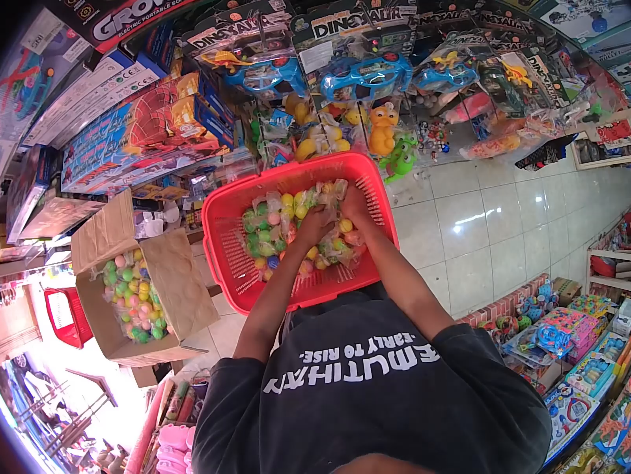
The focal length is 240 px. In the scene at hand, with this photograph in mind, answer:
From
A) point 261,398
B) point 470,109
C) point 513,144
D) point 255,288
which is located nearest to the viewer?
point 261,398

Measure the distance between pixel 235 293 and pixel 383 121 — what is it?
0.711 meters

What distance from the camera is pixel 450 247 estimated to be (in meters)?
1.347

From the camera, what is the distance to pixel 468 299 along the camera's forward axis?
1386 mm

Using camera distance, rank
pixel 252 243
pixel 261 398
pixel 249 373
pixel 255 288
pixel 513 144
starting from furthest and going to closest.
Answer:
pixel 513 144
pixel 252 243
pixel 255 288
pixel 249 373
pixel 261 398

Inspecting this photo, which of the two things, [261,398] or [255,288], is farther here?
[255,288]

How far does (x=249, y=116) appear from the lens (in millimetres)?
669

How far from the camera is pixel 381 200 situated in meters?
0.497

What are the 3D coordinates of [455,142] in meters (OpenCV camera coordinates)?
(0.870, -0.599, 1.261)

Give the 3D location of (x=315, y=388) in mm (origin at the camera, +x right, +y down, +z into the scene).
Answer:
(-3, 161, 223)

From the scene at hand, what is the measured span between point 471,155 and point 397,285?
958 millimetres

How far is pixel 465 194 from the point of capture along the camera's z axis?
4.519 feet

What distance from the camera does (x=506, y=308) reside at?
4.314ft

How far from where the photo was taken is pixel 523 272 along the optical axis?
1.367 meters

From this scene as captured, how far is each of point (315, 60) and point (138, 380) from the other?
174.8 cm

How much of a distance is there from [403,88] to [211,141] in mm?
366

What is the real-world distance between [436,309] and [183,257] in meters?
0.575

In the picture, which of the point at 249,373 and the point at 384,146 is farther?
the point at 384,146

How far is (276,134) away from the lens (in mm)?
650

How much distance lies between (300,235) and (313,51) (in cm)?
39.9

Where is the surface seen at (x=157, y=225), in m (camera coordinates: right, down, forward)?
(-0.949, -0.070, 1.235)

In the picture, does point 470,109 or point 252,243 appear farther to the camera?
point 470,109

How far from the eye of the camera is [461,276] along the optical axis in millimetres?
1377
